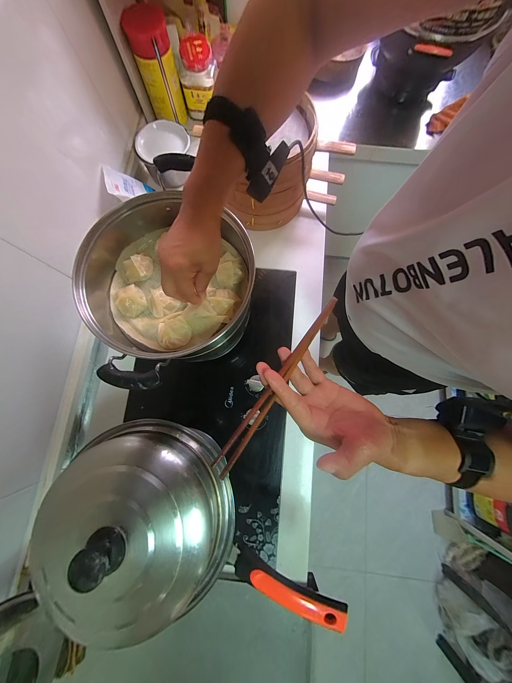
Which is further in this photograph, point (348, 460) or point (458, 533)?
point (458, 533)

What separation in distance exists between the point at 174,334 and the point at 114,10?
747 mm

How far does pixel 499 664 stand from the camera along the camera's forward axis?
742mm

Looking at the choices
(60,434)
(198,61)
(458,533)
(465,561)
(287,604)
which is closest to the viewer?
(287,604)

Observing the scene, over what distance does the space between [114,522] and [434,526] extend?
1.659 metres

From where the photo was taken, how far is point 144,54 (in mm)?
549

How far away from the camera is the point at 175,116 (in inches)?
26.74

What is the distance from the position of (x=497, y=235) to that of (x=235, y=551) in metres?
0.531

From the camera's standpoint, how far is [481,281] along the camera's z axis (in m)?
0.197

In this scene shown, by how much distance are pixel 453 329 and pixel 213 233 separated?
0.309 metres

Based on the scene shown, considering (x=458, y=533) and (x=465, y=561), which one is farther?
(x=458, y=533)

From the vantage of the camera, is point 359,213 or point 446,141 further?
point 359,213

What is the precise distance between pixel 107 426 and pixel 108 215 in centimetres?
51.1

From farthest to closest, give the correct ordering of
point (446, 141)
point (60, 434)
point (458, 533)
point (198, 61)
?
point (458, 533)
point (198, 61)
point (60, 434)
point (446, 141)

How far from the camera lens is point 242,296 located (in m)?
0.428

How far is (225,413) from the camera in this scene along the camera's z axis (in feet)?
2.277

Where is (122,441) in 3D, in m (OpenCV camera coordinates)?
(-0.219, 0.163, 0.362)

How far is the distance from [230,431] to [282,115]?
0.664 meters

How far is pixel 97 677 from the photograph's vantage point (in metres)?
0.504

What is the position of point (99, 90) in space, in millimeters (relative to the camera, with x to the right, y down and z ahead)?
(-409, -657, 580)

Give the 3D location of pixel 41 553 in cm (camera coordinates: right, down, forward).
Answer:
(-30.8, 30.4, 31.8)

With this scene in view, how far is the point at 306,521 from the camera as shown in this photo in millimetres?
511

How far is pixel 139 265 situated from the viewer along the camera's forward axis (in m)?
0.426
